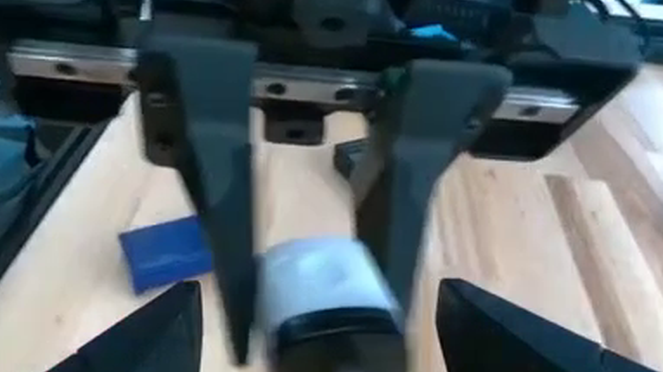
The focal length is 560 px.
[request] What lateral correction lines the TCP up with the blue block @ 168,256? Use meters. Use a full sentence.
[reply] The left-right offset of the blue block @ 168,256 with respect to the end effector is 0.068 m to the left.
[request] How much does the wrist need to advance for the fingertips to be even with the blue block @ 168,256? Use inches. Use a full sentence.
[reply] Looking down the gripper's axis, the fingertips are behind the blue block @ 168,256 by 6.7 in.
